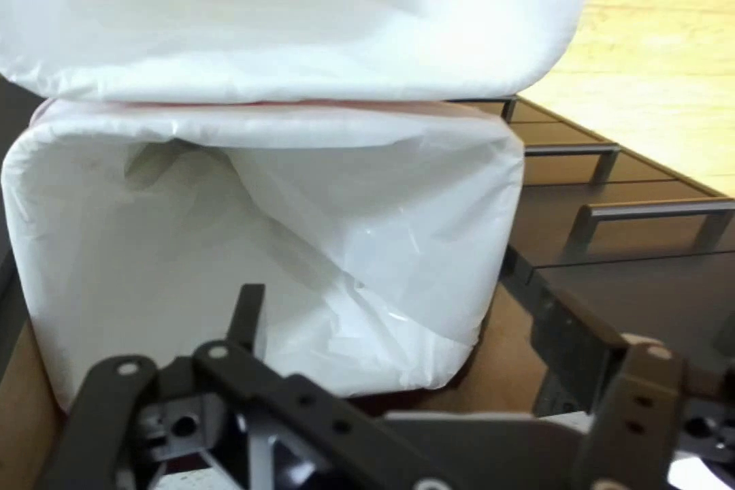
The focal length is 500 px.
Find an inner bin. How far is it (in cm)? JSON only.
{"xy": [149, 232], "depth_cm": 53.3}
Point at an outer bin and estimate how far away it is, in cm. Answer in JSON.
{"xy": [271, 78], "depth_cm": 30.5}
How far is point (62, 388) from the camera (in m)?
0.40
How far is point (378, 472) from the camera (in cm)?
7.1
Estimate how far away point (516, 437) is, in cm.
9.0
